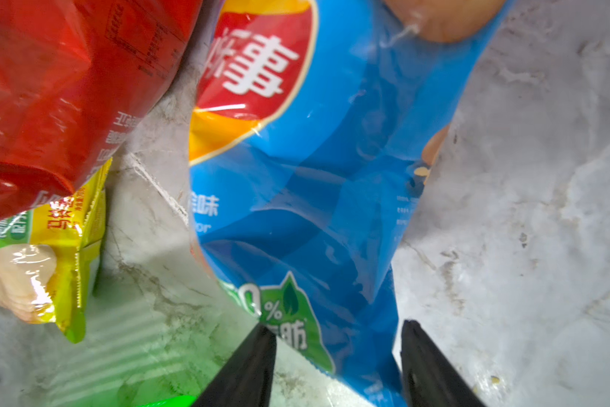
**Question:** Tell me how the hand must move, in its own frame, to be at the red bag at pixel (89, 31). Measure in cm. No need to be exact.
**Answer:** left: 12 / up: 10 / forward: 8

